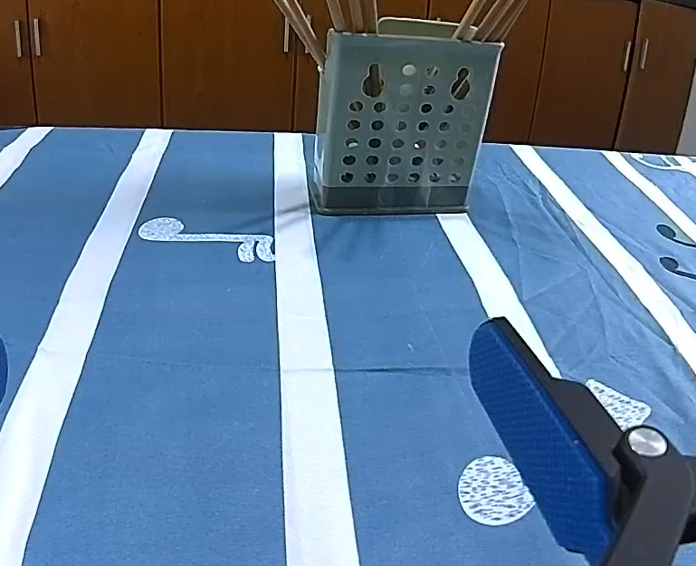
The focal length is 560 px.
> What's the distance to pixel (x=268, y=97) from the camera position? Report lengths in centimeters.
150.3 cm.
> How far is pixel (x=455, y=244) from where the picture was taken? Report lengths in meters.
0.419 m.
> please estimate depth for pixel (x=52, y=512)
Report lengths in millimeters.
199 mm.
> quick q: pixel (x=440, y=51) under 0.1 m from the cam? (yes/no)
No.
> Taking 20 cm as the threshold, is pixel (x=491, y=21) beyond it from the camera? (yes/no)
Yes.
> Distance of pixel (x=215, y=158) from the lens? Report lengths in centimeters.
49.3 cm.
